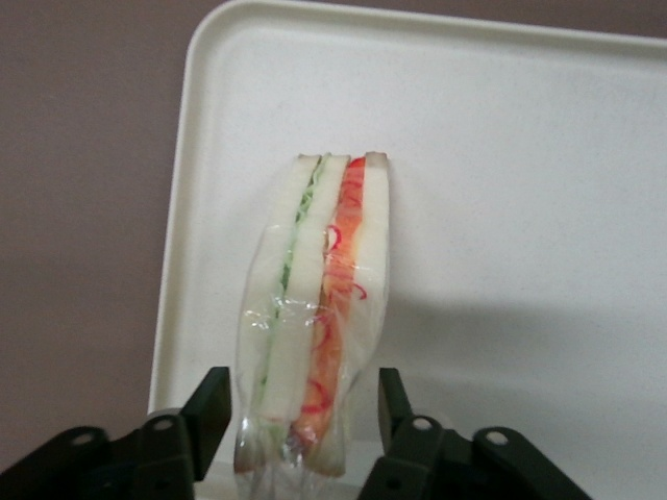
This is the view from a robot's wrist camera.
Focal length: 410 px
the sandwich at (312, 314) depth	14.3 cm
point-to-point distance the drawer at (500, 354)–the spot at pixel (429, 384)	drawer not found
